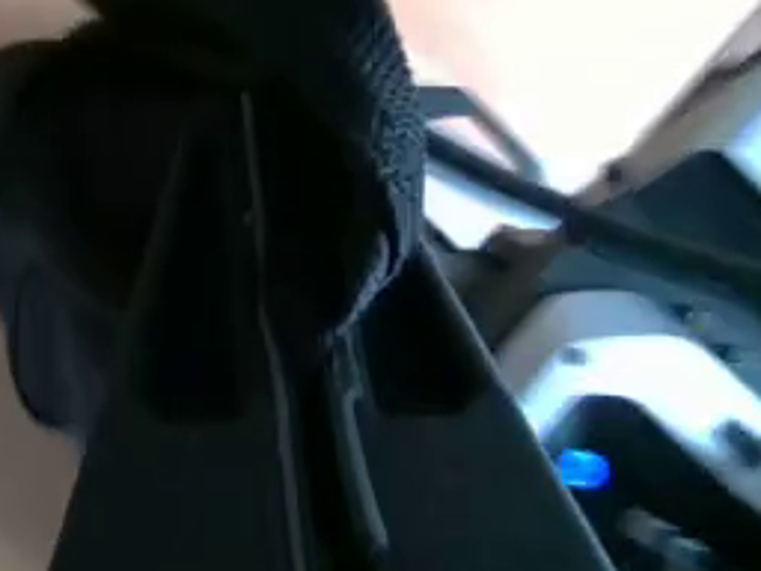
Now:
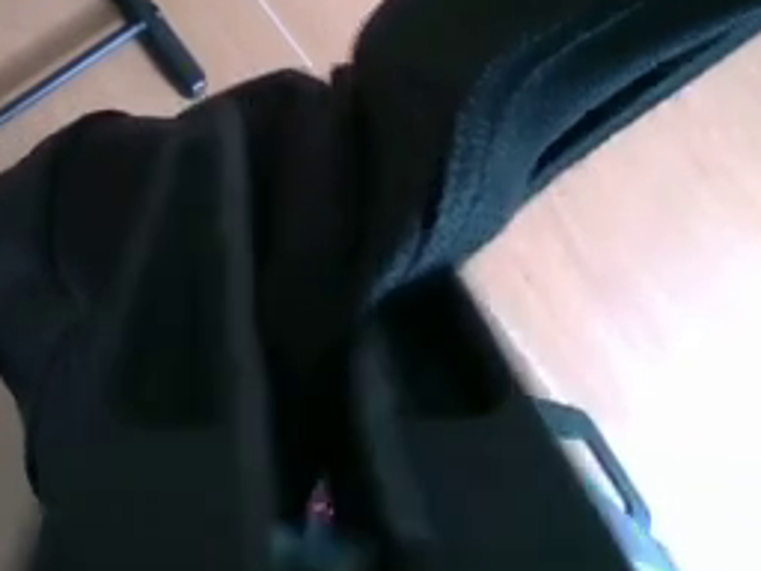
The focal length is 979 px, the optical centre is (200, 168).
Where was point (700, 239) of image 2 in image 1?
out of view
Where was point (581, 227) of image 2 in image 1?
out of view
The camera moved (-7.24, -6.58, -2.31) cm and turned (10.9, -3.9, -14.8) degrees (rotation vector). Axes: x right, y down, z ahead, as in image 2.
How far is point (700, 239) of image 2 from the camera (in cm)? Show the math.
Same point in image 1: out of view, so can't triangulate
Estimated depth: about 135.5 cm
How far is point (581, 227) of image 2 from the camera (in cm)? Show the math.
Same point in image 1: out of view, so can't triangulate
Estimated depth: about 134.5 cm
